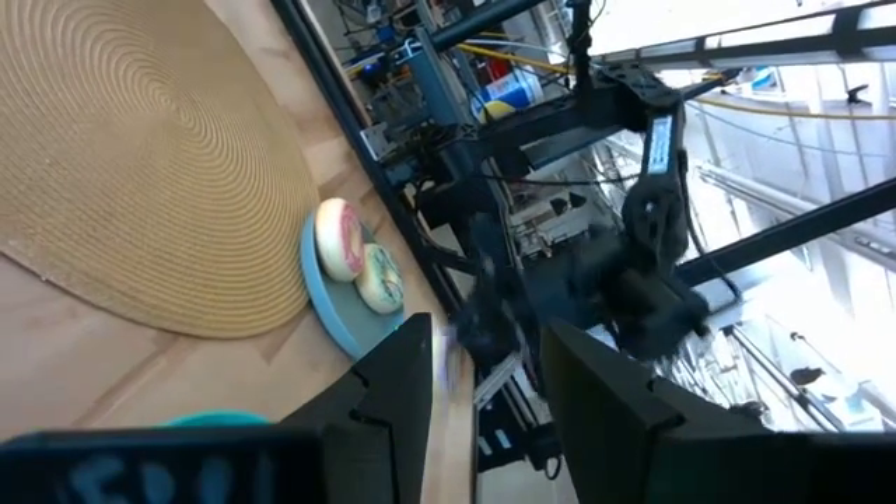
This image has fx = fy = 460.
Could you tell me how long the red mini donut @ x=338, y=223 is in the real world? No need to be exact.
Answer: 3 inches.
